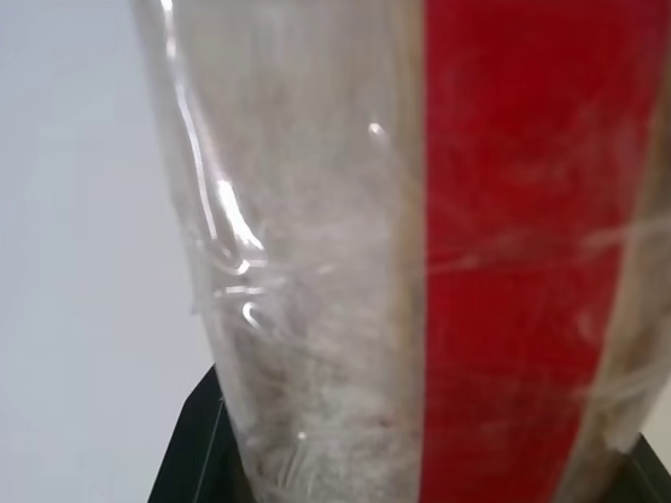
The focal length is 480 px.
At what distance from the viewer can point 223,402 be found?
71 mm

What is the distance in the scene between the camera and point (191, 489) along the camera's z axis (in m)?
0.061

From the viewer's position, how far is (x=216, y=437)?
0.068m

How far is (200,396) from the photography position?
7.4 centimetres

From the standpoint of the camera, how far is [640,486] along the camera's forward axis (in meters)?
0.067
